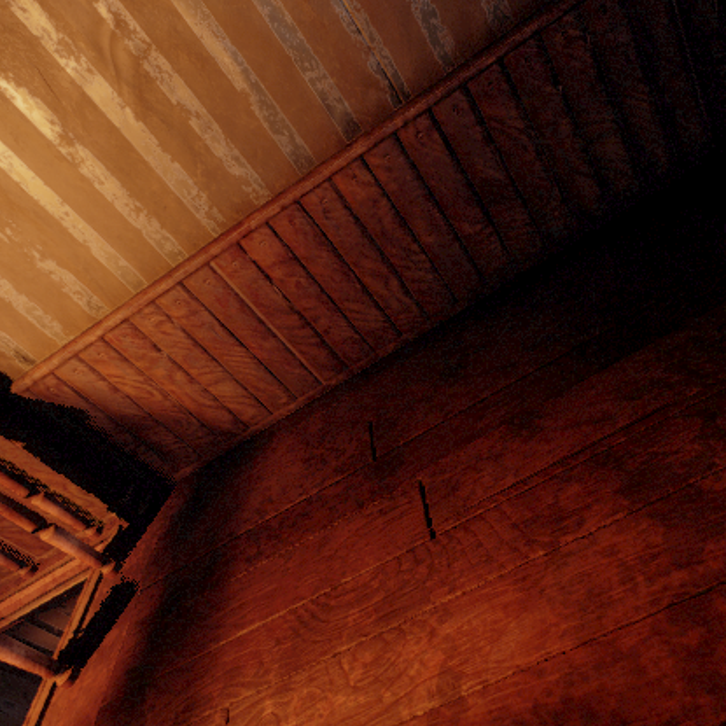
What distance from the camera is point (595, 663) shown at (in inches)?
45.1

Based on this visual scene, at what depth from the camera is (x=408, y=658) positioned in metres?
1.45

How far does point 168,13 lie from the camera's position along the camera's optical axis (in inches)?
79.4

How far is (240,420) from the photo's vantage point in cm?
289

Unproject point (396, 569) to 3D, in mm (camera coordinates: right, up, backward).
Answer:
(110, -638, -1700)

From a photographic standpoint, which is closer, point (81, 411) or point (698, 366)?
point (698, 366)

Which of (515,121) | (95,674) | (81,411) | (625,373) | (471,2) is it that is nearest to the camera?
(625,373)

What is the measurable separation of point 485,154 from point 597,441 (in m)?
1.26

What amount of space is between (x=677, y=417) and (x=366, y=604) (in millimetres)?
1059

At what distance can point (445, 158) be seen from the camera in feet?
7.28

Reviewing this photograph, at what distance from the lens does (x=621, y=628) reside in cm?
116

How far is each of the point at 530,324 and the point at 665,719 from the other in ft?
4.75

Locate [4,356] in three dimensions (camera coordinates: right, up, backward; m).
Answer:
(-1.57, 0.02, -2.72)

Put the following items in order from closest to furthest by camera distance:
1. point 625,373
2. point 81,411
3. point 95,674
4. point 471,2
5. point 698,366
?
point 698,366, point 625,373, point 471,2, point 95,674, point 81,411

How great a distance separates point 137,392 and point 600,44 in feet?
8.06

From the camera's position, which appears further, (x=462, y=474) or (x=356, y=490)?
(x=356, y=490)

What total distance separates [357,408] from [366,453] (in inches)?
13.0

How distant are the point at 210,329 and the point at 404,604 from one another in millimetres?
1542

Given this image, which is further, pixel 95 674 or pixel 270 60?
pixel 95 674

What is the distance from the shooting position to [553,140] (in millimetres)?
2180

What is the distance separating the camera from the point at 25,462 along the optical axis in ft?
9.83

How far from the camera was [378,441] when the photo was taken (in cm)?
224

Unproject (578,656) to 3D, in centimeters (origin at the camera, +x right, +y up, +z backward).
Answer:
(48, -66, -118)
